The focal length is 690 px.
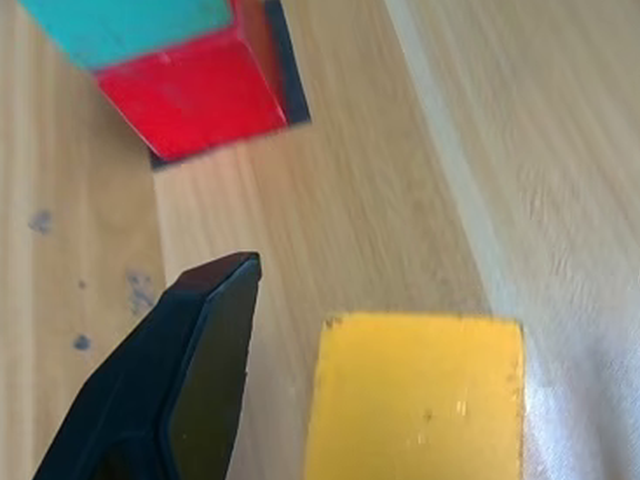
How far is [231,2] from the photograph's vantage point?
0.177 meters

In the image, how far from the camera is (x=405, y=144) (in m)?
0.208

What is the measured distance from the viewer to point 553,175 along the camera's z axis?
7.58 inches

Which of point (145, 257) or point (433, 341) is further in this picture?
point (145, 257)

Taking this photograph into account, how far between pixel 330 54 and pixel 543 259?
9.8cm

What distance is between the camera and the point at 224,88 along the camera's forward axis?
7.65 inches

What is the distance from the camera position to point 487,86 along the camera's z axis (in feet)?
0.690

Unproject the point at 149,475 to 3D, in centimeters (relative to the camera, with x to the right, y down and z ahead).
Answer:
(-1.9, 2.6, 7.9)

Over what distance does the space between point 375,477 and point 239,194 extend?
4.44 inches

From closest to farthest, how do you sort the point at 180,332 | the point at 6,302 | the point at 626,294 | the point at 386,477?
the point at 180,332 → the point at 386,477 → the point at 626,294 → the point at 6,302

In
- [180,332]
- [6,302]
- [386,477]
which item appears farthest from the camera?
[6,302]

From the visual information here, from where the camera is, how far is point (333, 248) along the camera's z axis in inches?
7.80

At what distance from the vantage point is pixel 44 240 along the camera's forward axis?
0.721 feet

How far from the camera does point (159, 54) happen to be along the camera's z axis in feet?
0.586

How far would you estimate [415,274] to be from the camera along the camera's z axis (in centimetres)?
18.9

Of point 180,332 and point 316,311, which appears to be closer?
point 180,332

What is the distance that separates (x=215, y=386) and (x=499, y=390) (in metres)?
0.052

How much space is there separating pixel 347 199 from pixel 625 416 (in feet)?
0.315

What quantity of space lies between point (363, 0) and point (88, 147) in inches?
4.04

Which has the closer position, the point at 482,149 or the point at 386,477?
the point at 386,477

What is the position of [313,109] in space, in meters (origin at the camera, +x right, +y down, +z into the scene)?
(-0.002, -0.041, 0.220)

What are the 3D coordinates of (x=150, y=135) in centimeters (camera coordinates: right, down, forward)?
(-4.8, -3.0, 20.8)

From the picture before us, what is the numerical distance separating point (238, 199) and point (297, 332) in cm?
4.6
